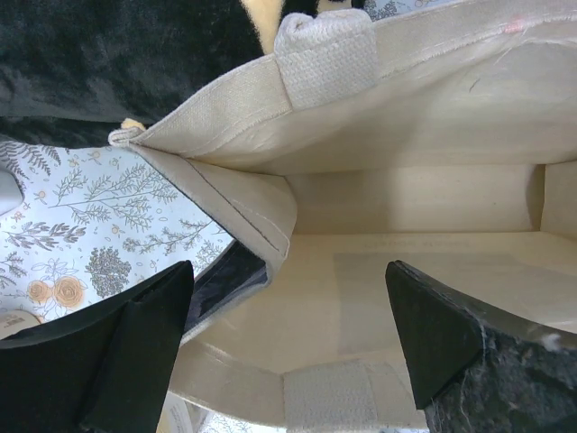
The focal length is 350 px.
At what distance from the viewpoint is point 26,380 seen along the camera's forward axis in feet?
0.183

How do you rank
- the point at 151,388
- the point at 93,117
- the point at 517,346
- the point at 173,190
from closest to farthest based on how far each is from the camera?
the point at 517,346, the point at 151,388, the point at 93,117, the point at 173,190

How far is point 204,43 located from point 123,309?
0.202m

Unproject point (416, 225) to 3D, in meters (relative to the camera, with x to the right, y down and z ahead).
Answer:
(0.140, 0.006, 0.396)

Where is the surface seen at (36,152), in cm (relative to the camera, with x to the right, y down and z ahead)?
(-32.3, -8.6, 44.2)

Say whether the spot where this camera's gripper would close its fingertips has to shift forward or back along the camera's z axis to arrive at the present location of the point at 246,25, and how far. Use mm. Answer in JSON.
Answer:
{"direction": "forward", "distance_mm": 77}

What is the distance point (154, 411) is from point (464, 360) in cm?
8.9

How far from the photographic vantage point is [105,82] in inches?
10.47

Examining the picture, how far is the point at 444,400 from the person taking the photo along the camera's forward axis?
93mm

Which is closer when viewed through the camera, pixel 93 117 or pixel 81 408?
pixel 81 408

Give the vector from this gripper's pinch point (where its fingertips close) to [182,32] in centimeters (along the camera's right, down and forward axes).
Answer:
(-7.1, -14.2, 8.0)

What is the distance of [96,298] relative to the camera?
1.437 ft

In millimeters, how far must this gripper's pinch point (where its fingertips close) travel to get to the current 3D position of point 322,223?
255

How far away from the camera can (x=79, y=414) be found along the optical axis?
0.070m

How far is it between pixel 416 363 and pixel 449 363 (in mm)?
26

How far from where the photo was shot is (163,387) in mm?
113

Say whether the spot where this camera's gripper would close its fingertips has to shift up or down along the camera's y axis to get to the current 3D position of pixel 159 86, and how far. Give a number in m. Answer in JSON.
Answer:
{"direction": "up", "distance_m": 0.120}

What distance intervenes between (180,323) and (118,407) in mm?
46

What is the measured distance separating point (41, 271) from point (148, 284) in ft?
1.422

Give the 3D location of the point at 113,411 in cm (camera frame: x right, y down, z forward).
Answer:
(-4.2, 4.5, 8.2)

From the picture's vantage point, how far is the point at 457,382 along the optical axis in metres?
0.085

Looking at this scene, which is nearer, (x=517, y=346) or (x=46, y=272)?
(x=517, y=346)

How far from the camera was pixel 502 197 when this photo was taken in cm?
38.4

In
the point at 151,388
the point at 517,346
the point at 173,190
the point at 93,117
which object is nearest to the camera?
the point at 517,346

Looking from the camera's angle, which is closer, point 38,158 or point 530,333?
point 530,333

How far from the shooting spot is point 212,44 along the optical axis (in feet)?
0.767

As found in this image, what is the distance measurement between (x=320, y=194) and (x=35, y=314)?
0.392 meters
